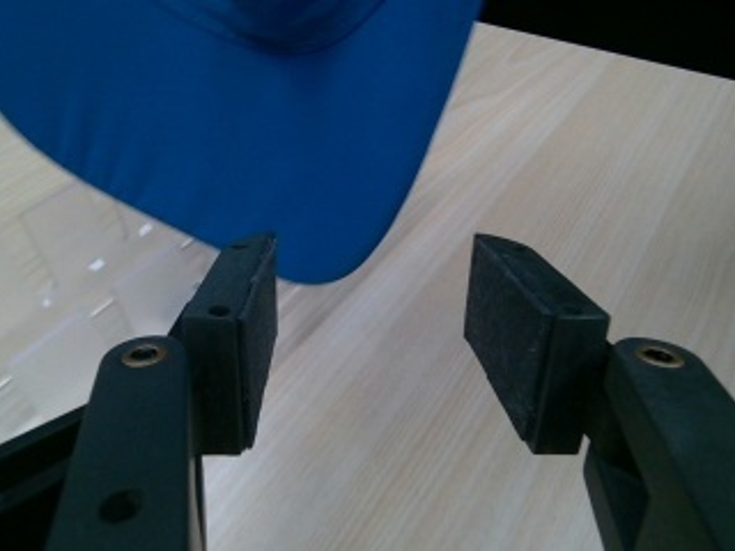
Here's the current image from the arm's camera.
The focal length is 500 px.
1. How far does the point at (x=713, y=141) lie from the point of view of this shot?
327 millimetres.
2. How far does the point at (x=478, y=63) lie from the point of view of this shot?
406 millimetres.
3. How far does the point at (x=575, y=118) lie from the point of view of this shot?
348 millimetres.
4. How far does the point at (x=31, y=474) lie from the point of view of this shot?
64 millimetres.
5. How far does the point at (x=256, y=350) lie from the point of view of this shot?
84 millimetres.
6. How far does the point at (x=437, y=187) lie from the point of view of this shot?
302 millimetres.
